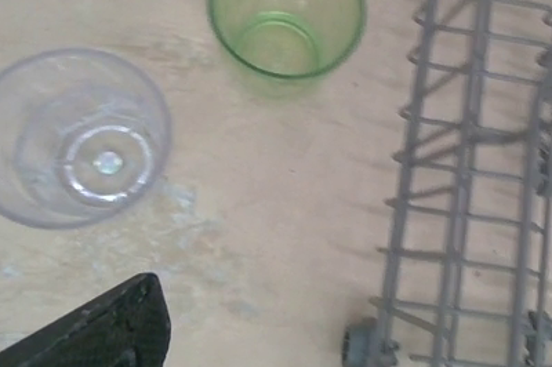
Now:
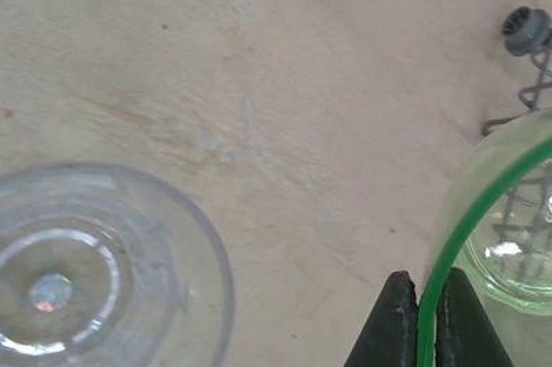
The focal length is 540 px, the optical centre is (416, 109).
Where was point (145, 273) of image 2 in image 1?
[171, 144]
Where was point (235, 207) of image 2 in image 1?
[222, 91]
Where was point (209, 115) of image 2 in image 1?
[184, 34]
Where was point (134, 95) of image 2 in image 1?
[130, 34]
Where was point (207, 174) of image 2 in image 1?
[195, 73]
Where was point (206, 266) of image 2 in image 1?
[212, 133]
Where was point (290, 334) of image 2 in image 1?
[288, 169]
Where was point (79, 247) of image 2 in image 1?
[123, 135]
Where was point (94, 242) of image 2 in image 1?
[132, 131]
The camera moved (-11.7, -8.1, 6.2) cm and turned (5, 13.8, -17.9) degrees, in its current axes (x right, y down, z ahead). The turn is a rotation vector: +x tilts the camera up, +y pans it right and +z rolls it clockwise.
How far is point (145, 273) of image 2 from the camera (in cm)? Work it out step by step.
Same point in image 1: (171, 144)
Lens distortion: small
With the camera's turn undone = (171, 144) rotated by (-5, -13.8, 17.9) degrees = (-15, 88)
Parallax in y = 88 - 273 = -185 px
Pixels from centre = 88 - 109 = -21 px
Depth = (focal length × move down - pixels from centre × move ahead) / parallax = (540 × (-8.1) - (-21) × 6.2) / (-185) = (-4374 - (-130.2)) / (-185) = -4243.8 / (-185) = 22.9 cm
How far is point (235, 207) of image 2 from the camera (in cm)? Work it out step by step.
Same point in image 1: (222, 91)
Lens distortion: small
With the camera's turn undone = (222, 91) rotated by (-5, -13.8, 17.9) degrees = (71, 50)
Parallax in x = 71 - 235 = -164 px
Pixels from centre = 71 - 416 = -345 px
Depth = (focal length × move right - pixels from centre × move ahead) / parallax = (540 × (-11.7) - (-345) × 6.2) / (-164) = (-6318 - (-2139)) / (-164) = -4179 / (-164) = 25.5 cm
